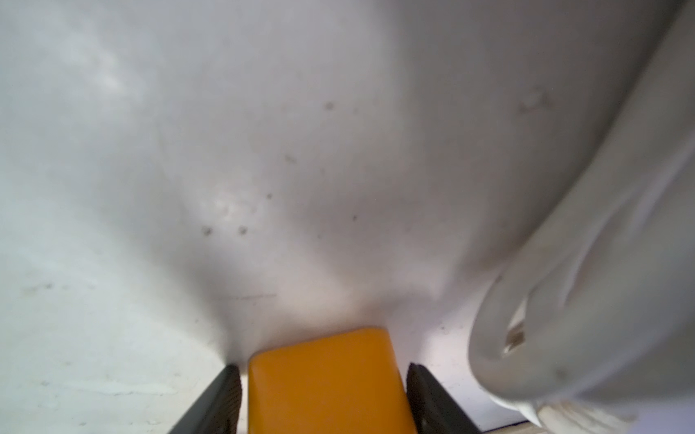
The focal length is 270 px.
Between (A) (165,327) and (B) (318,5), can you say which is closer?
(B) (318,5)

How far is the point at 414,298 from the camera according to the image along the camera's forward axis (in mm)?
82

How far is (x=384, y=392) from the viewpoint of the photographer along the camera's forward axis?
0.081m

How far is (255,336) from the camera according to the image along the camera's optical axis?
0.078 m

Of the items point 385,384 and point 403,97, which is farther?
point 385,384

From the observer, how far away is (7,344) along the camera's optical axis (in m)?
0.059

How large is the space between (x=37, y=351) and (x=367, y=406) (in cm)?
8.8

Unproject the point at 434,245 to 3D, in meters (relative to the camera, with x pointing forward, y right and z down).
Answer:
(0.067, 0.020, 0.007)

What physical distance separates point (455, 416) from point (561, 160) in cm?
6.2

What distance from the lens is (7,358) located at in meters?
0.062

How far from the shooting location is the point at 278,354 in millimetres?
84

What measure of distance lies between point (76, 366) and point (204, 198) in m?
0.070

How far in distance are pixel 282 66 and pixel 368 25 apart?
0.46 inches

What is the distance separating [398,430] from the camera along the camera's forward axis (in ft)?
0.253

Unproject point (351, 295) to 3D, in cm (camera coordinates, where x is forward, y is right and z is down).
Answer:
(7.4, 0.1, 2.0)

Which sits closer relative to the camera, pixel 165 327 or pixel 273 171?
pixel 273 171

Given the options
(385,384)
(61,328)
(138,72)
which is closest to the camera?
(138,72)

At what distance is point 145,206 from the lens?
0.044 m

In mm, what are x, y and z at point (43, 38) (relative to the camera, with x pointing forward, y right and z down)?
(29, -34, -19)

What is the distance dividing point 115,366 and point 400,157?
0.095 m

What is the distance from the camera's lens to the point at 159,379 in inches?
3.31

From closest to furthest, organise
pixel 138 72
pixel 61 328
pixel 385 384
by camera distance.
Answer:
pixel 138 72
pixel 61 328
pixel 385 384
